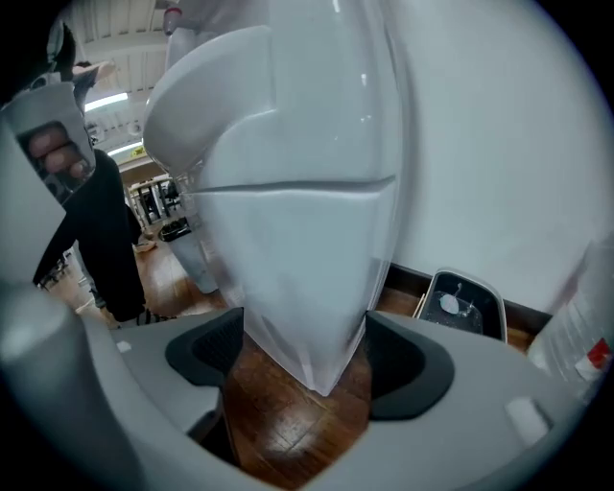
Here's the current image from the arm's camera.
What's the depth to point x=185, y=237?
14.5 inches
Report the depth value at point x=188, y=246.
15.0 inches
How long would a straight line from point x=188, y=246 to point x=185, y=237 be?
1.3 inches
